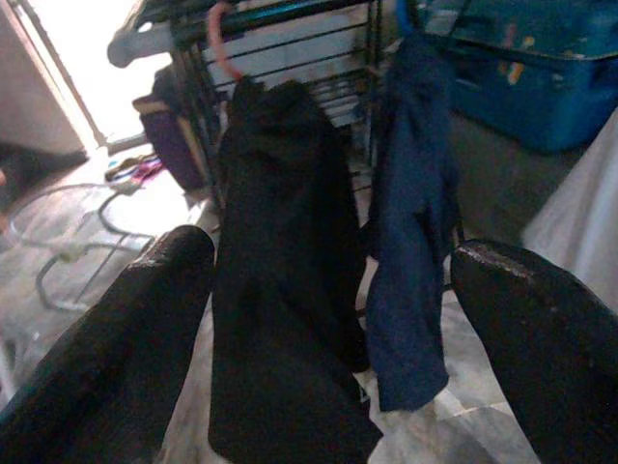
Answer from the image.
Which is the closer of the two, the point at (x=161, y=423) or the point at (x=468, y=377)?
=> the point at (x=161, y=423)
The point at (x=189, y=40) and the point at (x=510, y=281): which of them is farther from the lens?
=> the point at (x=189, y=40)
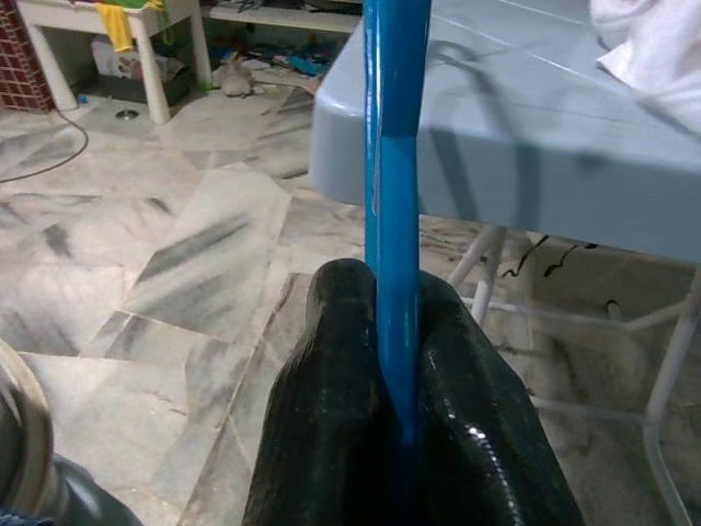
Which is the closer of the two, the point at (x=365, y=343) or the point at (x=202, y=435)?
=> the point at (x=365, y=343)
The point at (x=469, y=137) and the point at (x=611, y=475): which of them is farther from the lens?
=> the point at (x=611, y=475)
